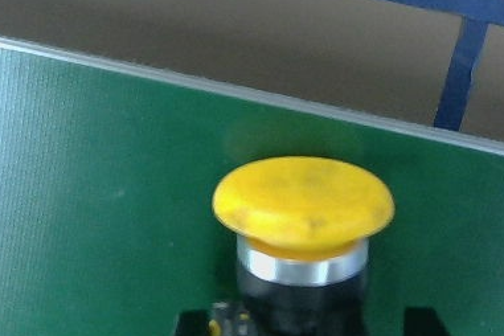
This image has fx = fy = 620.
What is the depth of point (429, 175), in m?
0.159
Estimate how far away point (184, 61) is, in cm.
22.1
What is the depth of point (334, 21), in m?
0.221
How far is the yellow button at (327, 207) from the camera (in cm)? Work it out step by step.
Real size: about 4.4 cm
Opposite edges: (213, 207), (393, 207)
Size in the image = 393 - 213 = 180 px
Depth = focal length * real size / size in the image = 620 * 4.4 / 180 = 15.2 cm
